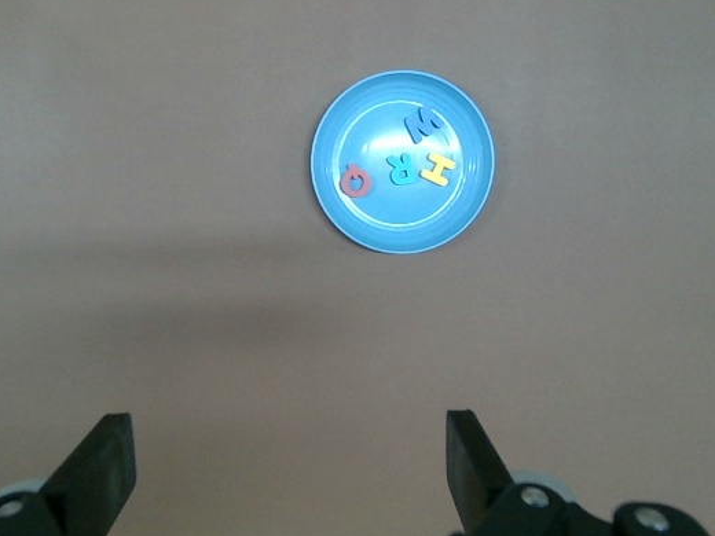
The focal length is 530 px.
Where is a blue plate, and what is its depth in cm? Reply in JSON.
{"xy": [403, 147], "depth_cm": 58.5}
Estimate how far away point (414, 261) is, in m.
0.603
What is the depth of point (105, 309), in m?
0.618
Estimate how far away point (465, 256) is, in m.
0.601
